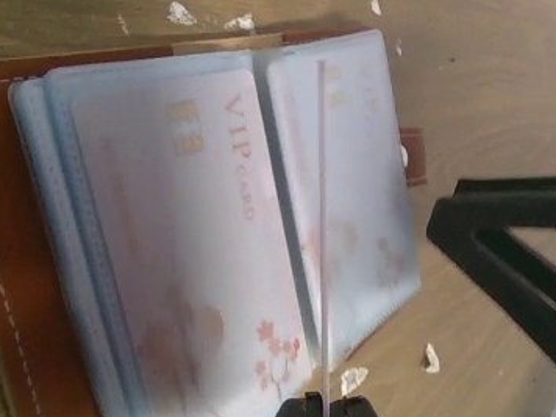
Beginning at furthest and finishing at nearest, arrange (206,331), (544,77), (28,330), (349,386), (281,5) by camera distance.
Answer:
(544,77) > (349,386) > (281,5) > (206,331) > (28,330)

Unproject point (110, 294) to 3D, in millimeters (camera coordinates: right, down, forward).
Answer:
(-32, 17, 120)

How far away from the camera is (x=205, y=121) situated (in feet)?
0.467

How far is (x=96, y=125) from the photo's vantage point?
0.119 m

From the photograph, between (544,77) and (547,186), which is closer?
(547,186)

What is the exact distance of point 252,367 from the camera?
0.501ft

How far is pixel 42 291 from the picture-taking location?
4.53 inches

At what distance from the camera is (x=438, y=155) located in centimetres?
27.6

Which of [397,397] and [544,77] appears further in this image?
[544,77]

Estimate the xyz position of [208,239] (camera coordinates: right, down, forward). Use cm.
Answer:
(-1.6, 0.7, 14.2)

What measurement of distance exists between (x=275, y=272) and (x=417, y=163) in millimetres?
119

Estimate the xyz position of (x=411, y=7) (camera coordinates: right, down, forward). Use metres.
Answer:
(0.057, -0.086, 0.259)

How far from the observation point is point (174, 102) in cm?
13.5

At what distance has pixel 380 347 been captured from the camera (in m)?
0.227

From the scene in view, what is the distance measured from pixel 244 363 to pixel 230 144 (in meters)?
0.053

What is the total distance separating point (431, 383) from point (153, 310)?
17.3 cm

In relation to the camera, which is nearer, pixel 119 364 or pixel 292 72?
pixel 119 364

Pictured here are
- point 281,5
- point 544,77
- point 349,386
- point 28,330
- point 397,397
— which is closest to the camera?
point 28,330

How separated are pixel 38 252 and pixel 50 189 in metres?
0.012

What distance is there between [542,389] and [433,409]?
0.632ft

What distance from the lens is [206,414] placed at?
140 millimetres

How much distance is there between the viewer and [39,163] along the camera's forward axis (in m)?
0.111
